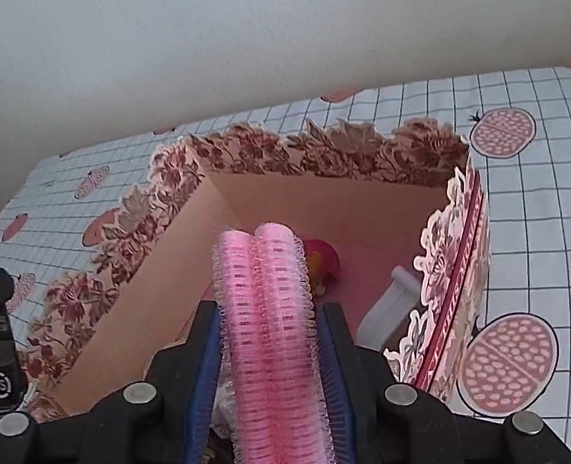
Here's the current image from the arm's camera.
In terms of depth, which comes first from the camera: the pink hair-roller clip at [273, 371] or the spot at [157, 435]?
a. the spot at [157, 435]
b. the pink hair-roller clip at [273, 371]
a
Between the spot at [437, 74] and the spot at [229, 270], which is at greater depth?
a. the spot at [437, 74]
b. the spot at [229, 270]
a
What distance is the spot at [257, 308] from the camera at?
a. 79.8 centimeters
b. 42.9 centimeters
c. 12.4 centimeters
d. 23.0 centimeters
c
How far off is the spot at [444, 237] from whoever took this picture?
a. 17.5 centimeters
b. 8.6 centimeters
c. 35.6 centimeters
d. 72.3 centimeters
a
